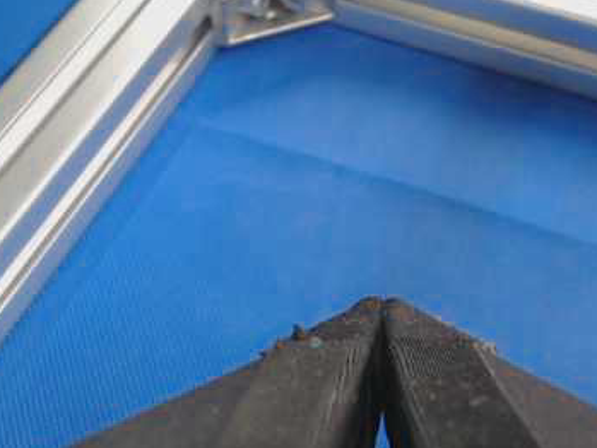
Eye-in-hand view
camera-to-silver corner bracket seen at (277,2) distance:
35.0cm
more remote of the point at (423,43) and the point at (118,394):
The point at (423,43)
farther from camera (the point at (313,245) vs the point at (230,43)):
The point at (230,43)
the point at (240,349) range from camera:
27.5cm
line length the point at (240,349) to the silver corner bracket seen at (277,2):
12.6cm
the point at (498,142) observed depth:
32.7cm
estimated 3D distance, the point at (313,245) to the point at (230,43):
8.5cm
